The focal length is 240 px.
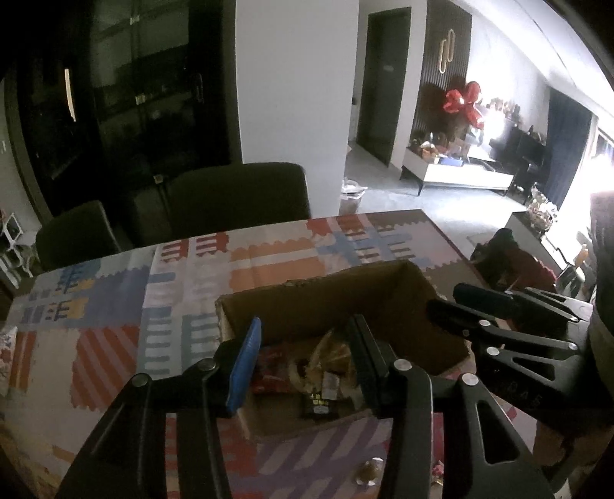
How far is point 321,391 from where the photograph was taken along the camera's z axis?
279mm

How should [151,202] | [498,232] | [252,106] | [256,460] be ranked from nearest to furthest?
[256,460] < [498,232] < [252,106] < [151,202]

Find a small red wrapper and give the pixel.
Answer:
[438,468]

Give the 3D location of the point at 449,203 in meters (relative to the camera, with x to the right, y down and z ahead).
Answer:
(1.510, -0.604, 2.076)

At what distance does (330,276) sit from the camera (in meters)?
0.254

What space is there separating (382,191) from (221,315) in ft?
7.284

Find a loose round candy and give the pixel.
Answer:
(368, 470)

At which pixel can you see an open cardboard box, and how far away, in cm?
(307, 303), 27.1 cm

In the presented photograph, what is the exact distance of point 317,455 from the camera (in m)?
0.232

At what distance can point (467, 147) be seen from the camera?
1.931 metres

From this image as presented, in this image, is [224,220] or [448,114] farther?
[448,114]

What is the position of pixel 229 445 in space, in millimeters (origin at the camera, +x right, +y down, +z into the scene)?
(-101, 248, 234)

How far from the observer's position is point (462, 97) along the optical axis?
1.570 metres

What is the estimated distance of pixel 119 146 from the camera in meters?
0.903

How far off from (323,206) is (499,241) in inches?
45.12

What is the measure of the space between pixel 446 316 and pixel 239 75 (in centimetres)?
118.3

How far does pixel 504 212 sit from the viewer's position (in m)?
2.113

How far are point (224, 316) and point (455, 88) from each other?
9.423 feet

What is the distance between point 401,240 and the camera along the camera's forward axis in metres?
0.533

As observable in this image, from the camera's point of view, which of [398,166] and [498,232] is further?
[398,166]
